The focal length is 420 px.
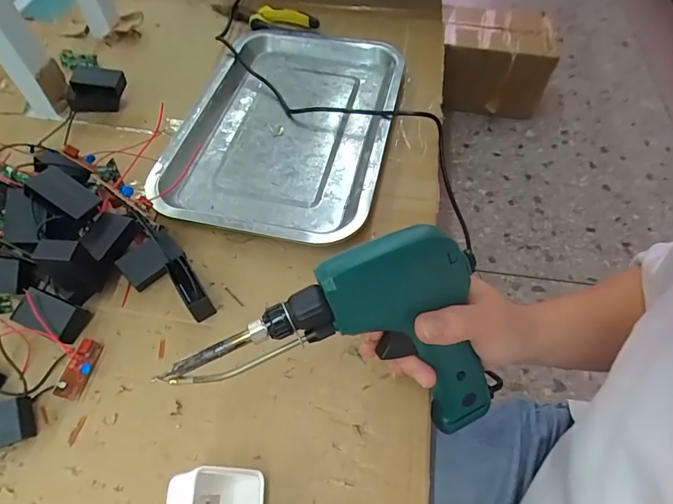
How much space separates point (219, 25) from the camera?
578 mm

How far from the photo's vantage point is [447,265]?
0.245 metres

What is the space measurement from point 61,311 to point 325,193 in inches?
9.54

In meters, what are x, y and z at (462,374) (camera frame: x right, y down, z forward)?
(0.086, 0.084, 0.284)

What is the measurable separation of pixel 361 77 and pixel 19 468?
1.611ft

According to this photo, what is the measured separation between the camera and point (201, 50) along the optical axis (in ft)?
1.821

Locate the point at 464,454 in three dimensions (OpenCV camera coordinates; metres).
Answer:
(0.108, 0.171, 0.351)

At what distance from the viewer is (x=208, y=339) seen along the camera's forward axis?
329 mm

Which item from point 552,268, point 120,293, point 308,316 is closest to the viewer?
point 308,316

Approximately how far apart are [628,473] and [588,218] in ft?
4.771

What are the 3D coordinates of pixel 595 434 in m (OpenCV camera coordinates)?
(0.151, 0.107, 0.244)

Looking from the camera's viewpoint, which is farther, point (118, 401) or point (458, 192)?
point (458, 192)

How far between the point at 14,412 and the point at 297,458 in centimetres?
19.2

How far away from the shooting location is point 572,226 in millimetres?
1429

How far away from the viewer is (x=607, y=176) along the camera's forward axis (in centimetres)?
156.1

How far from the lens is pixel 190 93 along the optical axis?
1.746ft

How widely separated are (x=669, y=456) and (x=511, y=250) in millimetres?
1231

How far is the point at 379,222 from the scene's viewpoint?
394mm

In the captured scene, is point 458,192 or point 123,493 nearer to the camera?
point 123,493

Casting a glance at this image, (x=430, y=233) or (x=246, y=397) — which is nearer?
(x=430, y=233)

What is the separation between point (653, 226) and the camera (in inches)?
56.57

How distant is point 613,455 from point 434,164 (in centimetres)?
29.5

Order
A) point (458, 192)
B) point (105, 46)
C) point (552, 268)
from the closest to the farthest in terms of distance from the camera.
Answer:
point (105, 46) < point (552, 268) < point (458, 192)
